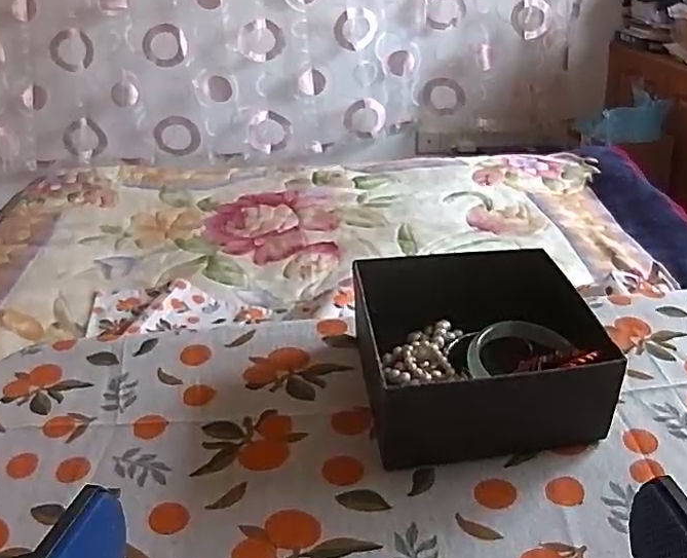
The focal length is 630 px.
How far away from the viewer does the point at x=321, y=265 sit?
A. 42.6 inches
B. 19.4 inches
A. 42.6 inches
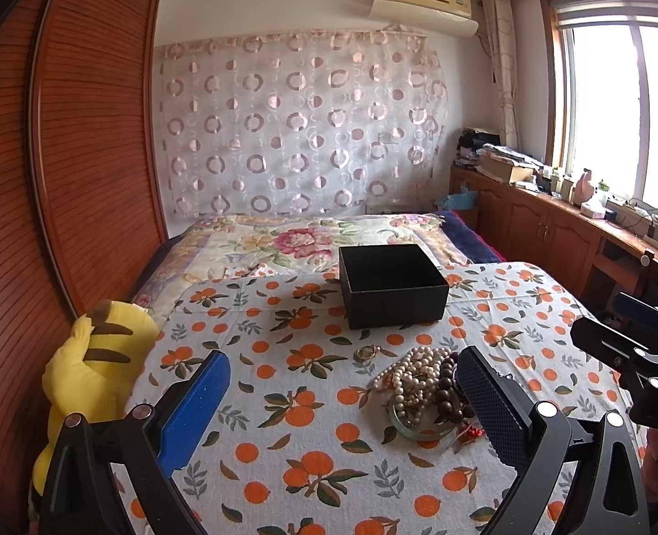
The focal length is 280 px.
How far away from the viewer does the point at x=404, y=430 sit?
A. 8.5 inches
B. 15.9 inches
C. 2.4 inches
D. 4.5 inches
A. 8.5 inches
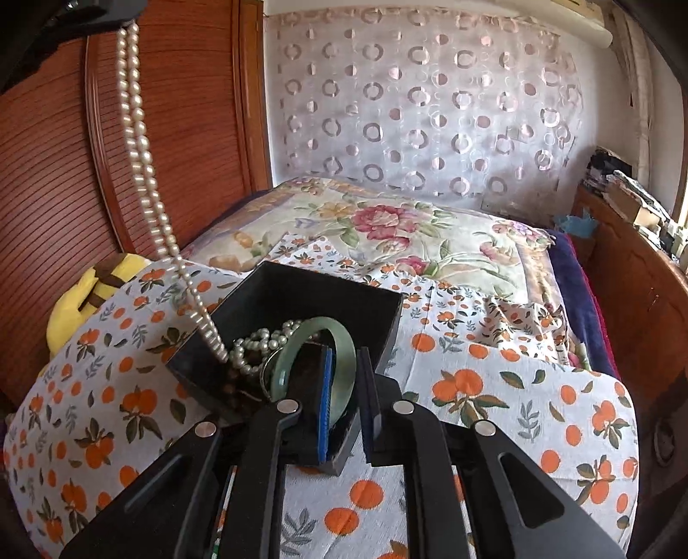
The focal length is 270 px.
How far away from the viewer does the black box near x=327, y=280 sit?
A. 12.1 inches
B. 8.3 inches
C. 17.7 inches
B. 8.3 inches
